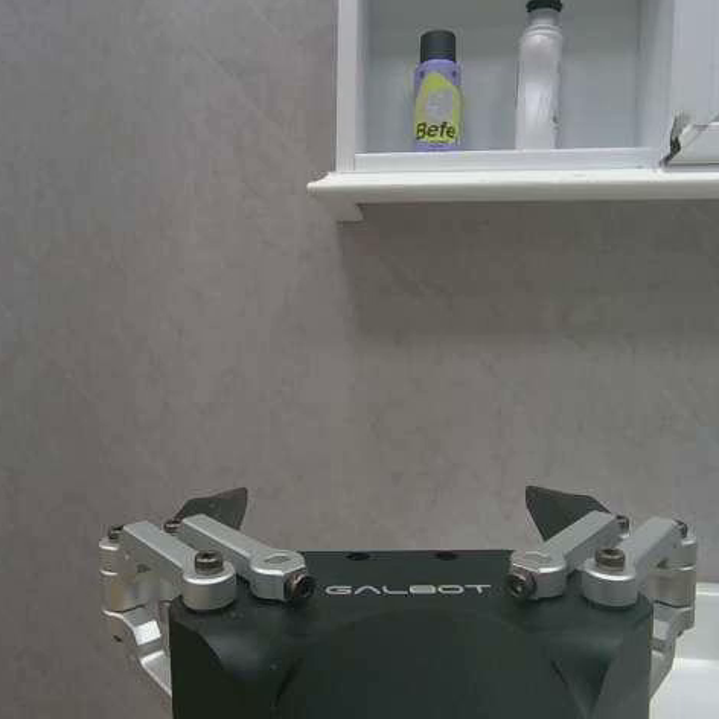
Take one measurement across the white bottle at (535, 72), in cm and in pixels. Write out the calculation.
Physical size ≈ 3.6 cm
Edges: (518, 71), (559, 74)
Size in the image = √((559 − 518)² + (74 − 71)²) = 41 px
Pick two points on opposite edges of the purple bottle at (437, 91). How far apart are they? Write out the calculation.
Physical size ≈ 4.2 cm
Edges: (415, 91), (460, 91)
Size in the image = 460 − 415 = 45 px
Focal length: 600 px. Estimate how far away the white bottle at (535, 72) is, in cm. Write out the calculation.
Depth = focal length × physical size / size in the image = 600 × 3.6 / 41 = 52.7 cm
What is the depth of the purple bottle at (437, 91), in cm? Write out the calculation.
Depth = focal length × physical size / size in the image = 600 × 4.2 / 45 = 56.0 cm
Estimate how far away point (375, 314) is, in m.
0.633
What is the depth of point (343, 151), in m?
0.529
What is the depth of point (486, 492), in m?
0.627
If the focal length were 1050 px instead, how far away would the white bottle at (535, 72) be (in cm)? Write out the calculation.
Depth = focal length × physical size / size in the image = 1050 × 3.6 / 41 = 92.2 cm
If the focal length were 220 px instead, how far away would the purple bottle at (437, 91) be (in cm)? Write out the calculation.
Depth = focal length × physical size / size in the image = 220 × 4.2 / 45 = 20.5 cm
